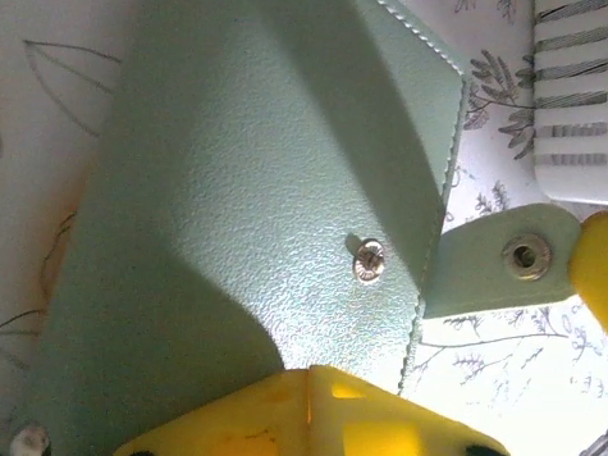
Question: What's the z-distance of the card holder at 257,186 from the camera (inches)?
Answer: 3.5 inches from the camera.

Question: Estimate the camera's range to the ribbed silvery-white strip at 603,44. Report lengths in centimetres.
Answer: Depth: 15.1 centimetres.

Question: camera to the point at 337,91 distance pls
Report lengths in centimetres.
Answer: Roughly 9.6 centimetres.

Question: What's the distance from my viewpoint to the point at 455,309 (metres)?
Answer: I'd estimate 0.113 metres.

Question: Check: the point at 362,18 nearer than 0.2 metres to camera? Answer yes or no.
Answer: yes

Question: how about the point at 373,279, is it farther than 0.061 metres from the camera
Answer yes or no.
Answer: yes

